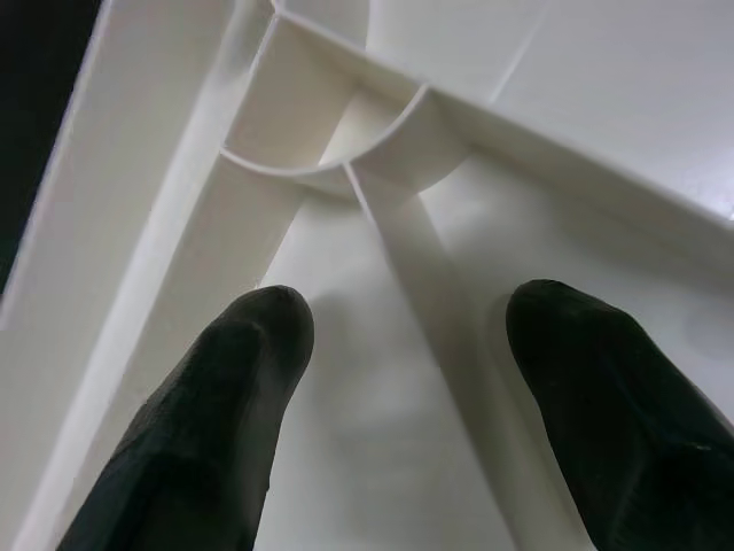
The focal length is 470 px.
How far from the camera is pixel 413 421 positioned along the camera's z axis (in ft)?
0.349

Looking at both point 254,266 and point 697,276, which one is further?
point 254,266

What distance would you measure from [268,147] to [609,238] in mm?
81

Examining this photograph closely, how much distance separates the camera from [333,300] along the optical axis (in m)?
0.123

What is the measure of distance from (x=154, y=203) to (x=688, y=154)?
0.145m

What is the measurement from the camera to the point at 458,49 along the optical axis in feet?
0.371

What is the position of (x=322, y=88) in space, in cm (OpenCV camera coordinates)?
(-1.2, -4.6, 11.6)

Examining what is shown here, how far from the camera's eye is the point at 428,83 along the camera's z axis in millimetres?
93

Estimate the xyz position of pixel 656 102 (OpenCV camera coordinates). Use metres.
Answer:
(0.057, -0.035, 0.093)

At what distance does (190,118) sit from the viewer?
14.8cm

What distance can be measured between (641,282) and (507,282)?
27 mm

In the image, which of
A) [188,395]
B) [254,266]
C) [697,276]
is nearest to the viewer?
[188,395]

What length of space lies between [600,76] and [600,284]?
4.4 centimetres

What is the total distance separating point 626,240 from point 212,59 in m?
0.127

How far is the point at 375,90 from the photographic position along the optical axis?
0.119 meters

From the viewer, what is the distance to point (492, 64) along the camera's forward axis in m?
0.109

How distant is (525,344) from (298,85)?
0.078 meters

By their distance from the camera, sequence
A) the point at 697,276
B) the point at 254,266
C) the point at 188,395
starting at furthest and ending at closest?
the point at 254,266 > the point at 697,276 > the point at 188,395

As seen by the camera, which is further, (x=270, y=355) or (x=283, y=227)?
(x=283, y=227)

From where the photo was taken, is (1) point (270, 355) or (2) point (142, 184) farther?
(2) point (142, 184)

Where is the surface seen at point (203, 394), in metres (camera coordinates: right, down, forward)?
(-0.022, 0.016, 0.062)

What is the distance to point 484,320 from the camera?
0.359 feet

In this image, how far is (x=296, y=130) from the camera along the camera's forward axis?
0.117 metres
